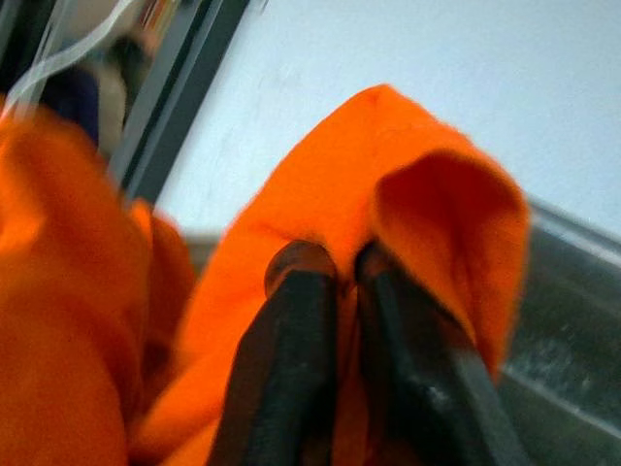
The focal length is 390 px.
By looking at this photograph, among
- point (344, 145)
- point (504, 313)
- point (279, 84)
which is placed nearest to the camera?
point (504, 313)

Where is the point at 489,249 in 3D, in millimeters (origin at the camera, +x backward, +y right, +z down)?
(-73, 33, 4)

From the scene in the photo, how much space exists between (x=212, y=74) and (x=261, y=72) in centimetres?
12.4

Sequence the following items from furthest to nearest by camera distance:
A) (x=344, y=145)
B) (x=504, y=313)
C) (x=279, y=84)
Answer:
(x=279, y=84)
(x=344, y=145)
(x=504, y=313)

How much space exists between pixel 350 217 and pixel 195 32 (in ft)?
2.236

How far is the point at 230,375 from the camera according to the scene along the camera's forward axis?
0.203 feet

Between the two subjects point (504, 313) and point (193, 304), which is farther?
point (193, 304)

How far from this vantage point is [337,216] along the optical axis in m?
0.086

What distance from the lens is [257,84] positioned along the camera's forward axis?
592 millimetres

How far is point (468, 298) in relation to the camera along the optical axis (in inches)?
2.94

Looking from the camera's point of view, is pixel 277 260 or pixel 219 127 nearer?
pixel 277 260

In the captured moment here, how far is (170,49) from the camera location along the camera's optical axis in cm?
66.1

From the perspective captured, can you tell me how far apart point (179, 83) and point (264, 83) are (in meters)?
0.176

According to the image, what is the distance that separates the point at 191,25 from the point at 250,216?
2.134 ft

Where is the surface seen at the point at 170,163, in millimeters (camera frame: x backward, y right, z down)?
(-710, -253, -116)

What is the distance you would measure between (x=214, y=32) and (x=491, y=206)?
0.675m

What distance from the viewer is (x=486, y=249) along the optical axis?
0.073 metres

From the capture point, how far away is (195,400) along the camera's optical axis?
0.094 metres

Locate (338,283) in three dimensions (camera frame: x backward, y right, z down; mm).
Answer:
(-79, 6, 11)

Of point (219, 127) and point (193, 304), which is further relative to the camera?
point (219, 127)

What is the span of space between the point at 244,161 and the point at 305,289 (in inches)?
22.07

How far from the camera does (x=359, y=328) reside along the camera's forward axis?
7.3 centimetres

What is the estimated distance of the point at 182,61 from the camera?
2.189ft
